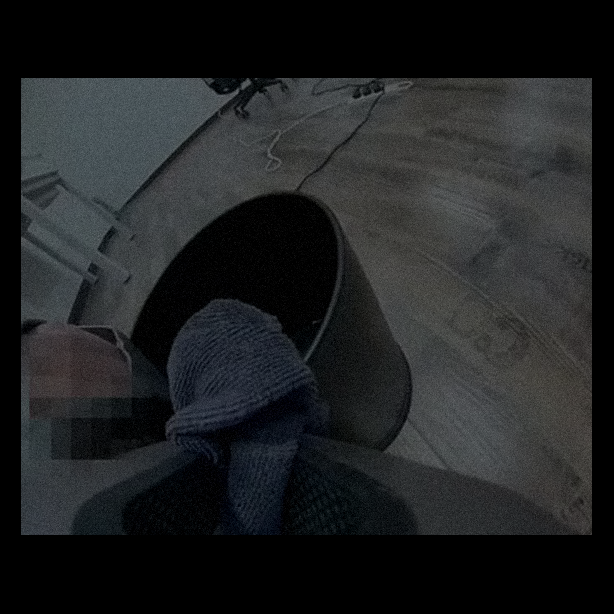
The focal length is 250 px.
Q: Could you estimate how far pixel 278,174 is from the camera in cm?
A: 84.1 cm
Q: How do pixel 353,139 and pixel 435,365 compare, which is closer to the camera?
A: pixel 435,365
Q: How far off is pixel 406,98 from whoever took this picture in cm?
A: 71.4 cm
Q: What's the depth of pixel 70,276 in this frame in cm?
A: 149.1 cm
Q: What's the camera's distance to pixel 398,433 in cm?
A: 29.0 cm
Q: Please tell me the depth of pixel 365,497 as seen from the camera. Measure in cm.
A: 5.7 cm
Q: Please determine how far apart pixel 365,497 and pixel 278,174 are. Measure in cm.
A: 94.5 cm
